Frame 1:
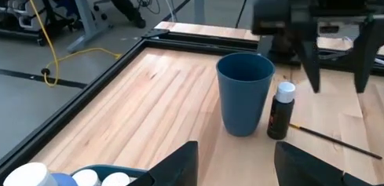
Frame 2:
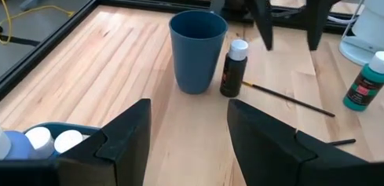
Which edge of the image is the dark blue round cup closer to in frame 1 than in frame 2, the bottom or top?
bottom
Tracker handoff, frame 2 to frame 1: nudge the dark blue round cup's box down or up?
down
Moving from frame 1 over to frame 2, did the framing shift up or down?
down
